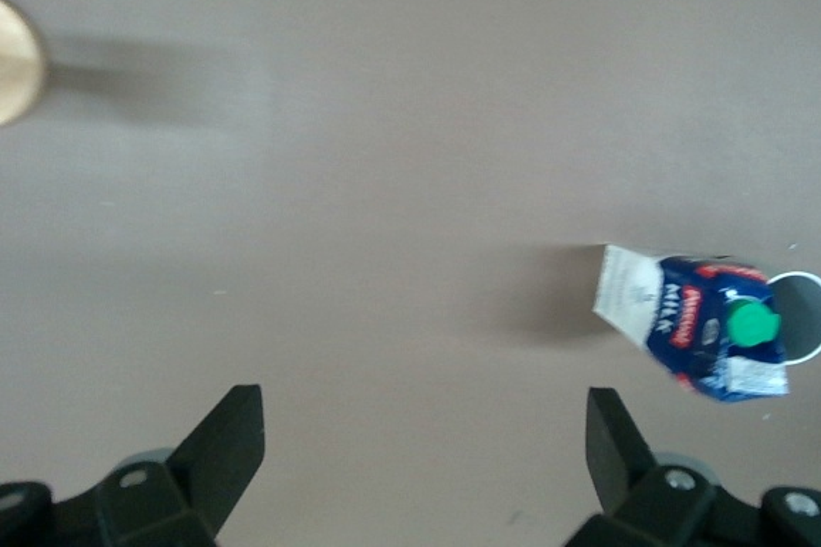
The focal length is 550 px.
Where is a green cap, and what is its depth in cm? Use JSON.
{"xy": [753, 326], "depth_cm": 36.8}
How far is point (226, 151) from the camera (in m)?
0.523
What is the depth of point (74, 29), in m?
0.503
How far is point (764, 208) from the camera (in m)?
0.564
